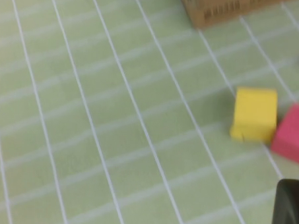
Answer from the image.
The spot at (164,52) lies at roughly 46.2 centimeters from the camera.
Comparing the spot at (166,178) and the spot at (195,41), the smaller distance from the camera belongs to the spot at (166,178).
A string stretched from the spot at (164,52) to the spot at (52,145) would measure 16.4 centimeters.
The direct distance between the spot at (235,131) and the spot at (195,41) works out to 13.2 centimeters.
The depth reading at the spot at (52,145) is 42.0 centimeters.
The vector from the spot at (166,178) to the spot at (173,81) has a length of 11.3 centimeters.
